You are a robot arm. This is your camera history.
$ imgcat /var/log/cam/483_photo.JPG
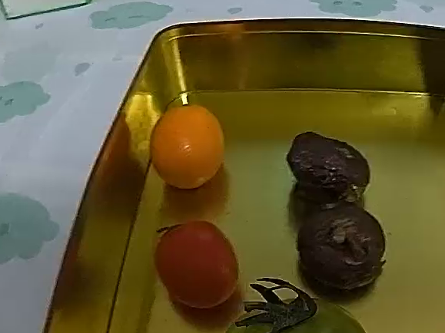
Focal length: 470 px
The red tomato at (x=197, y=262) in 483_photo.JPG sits 17.2cm from the camera.
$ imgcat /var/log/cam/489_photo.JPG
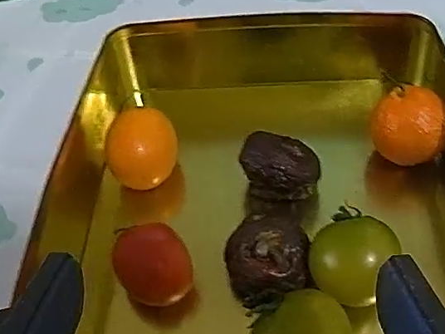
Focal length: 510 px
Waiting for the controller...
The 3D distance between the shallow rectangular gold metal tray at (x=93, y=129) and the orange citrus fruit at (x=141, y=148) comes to 2.7cm.
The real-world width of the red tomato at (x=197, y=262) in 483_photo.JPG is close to 3.0cm.
